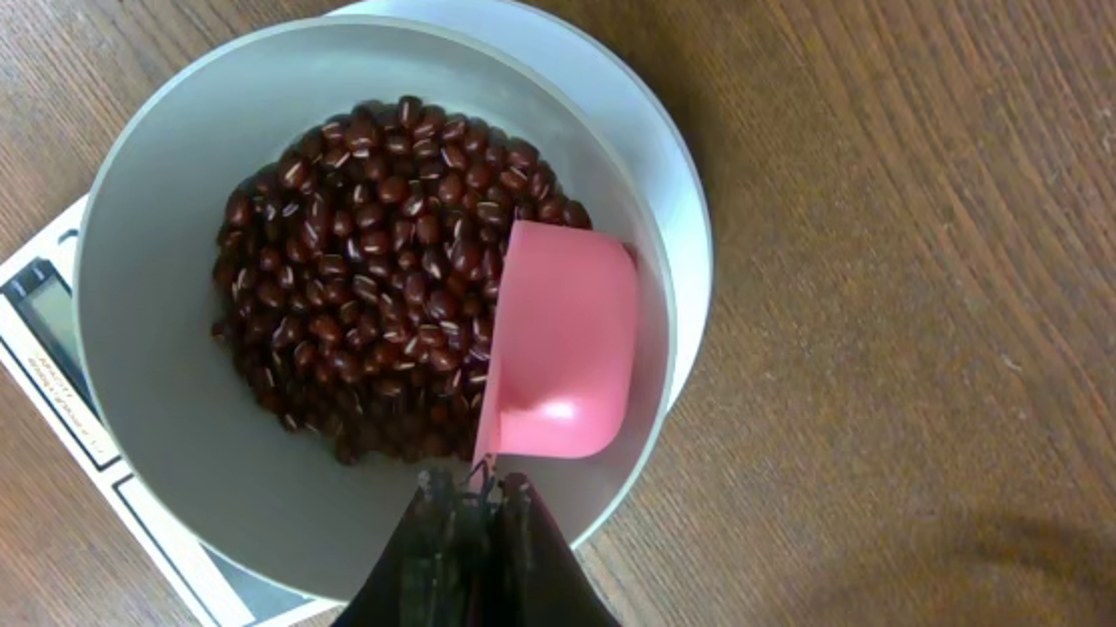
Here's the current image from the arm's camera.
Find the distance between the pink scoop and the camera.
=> Approximately 0.119 m.
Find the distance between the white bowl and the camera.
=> Approximately 0.149 m.
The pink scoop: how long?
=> Roughly 0.044 m at its longest.
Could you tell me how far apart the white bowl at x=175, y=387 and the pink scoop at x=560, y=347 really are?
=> Roughly 0.091 m.
